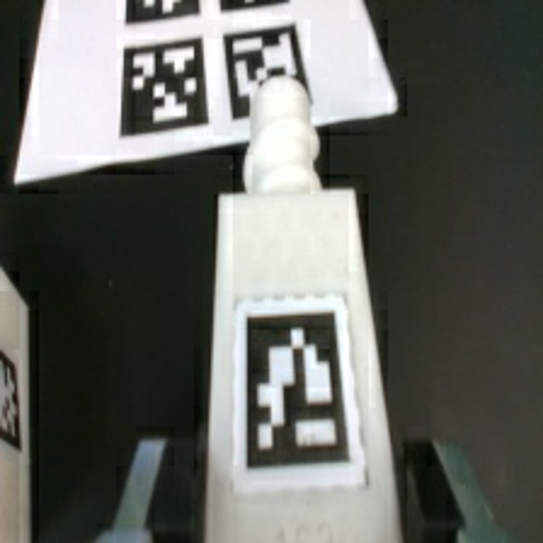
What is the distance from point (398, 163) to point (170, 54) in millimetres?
145

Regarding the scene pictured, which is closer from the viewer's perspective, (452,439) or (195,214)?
(452,439)

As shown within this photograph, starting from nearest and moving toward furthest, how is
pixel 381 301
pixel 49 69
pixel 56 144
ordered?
pixel 381 301, pixel 56 144, pixel 49 69

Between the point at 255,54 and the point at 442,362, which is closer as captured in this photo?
the point at 442,362

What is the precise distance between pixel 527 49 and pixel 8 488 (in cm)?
31.4

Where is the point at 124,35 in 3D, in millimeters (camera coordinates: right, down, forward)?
(-98, -85, 249)

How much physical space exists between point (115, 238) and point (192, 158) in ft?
0.155

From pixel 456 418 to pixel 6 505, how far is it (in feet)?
0.561

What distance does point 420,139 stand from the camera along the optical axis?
22.0 cm

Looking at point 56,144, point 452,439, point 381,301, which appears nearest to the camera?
point 452,439

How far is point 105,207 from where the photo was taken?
0.197 metres

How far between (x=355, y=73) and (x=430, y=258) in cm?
8.7

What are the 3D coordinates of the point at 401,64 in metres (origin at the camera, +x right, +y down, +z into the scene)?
(0.081, -0.073, 0.246)

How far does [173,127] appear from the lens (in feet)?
0.718

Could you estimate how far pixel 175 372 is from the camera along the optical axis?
16.4 centimetres

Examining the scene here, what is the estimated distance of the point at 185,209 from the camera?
197mm

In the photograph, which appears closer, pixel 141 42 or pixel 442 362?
pixel 442 362

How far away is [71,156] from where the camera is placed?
20.9 cm

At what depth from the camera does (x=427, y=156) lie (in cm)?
21.5

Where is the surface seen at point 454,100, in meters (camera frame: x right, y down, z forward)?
(0.109, -0.057, 0.234)

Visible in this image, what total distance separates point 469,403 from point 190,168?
149 mm

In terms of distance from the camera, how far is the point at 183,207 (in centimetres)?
19.8

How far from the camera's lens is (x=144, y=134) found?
21.6 cm
